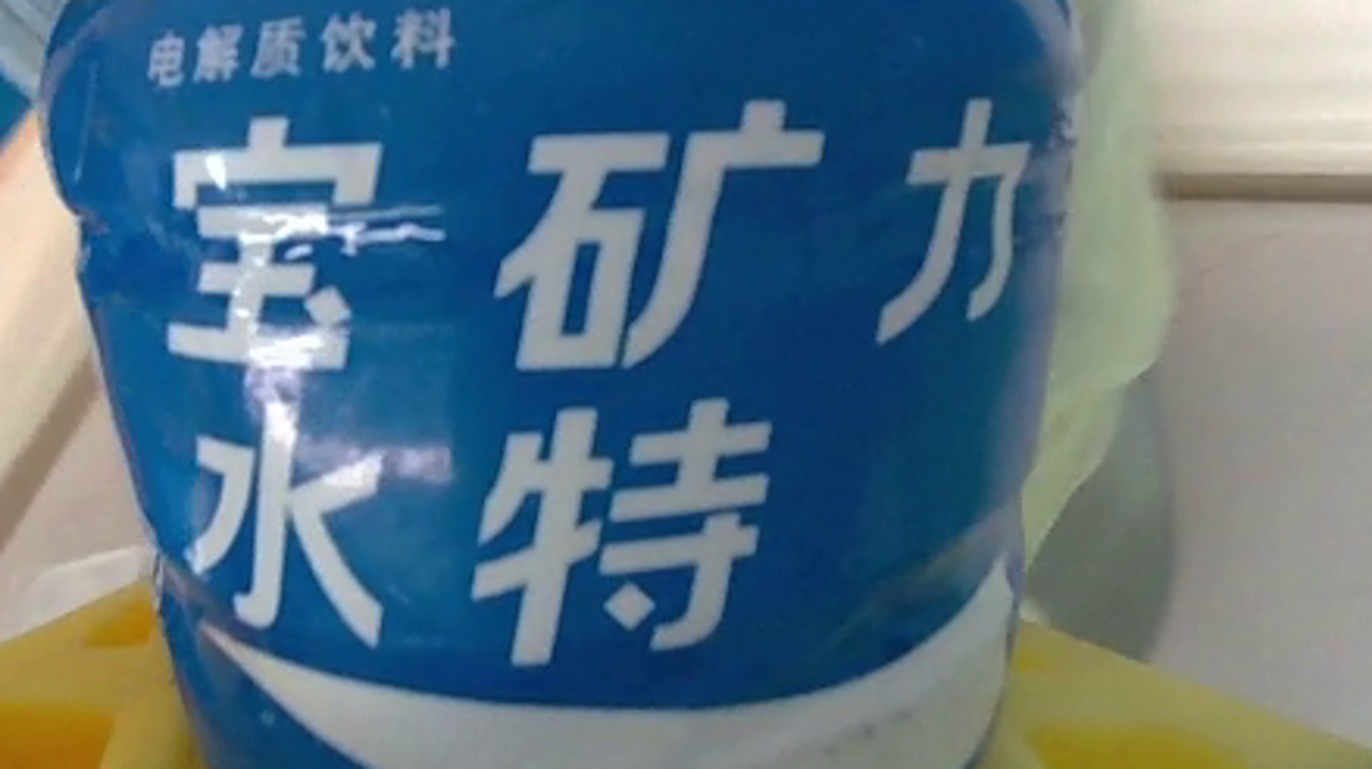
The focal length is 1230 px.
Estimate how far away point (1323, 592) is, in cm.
40.7
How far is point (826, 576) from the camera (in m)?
0.065
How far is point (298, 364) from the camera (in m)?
0.062
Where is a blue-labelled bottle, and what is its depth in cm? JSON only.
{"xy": [564, 82], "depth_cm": 6.0}
